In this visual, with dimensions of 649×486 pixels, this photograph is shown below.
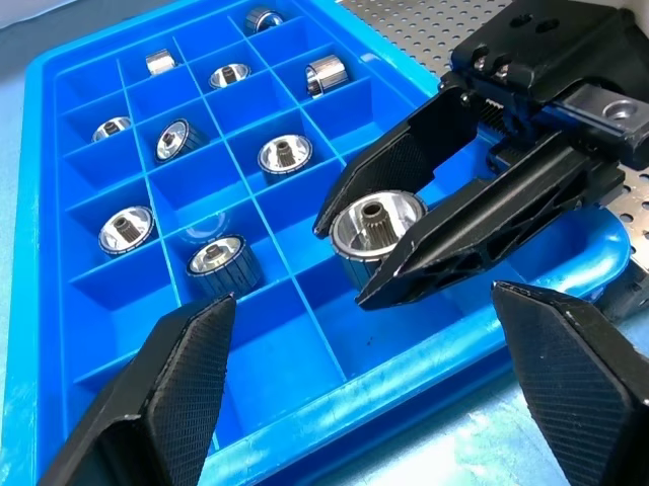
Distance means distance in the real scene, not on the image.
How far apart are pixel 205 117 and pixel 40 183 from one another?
0.352ft

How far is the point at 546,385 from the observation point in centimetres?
8.1

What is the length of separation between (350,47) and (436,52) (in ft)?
0.484

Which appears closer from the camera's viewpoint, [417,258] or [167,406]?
[167,406]

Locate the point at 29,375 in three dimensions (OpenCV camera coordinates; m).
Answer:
(-0.110, 0.048, 0.146)

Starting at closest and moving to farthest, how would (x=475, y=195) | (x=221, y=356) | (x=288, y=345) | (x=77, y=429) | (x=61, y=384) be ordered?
(x=77, y=429), (x=221, y=356), (x=475, y=195), (x=61, y=384), (x=288, y=345)

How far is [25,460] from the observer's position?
0.127 meters

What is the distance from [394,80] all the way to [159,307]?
18.4 cm

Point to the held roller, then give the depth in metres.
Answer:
(378, 231), 0.155 metres

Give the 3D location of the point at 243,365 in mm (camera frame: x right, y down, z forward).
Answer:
(-41, 60, 201)

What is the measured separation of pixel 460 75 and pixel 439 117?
0.060ft

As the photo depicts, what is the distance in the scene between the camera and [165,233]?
0.214m

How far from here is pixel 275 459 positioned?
0.385 ft

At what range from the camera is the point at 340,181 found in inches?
6.81

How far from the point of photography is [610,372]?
63 millimetres

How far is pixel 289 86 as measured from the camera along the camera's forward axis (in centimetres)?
28.1

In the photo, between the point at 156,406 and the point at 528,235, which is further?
the point at 528,235

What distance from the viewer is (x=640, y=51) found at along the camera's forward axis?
0.121 meters
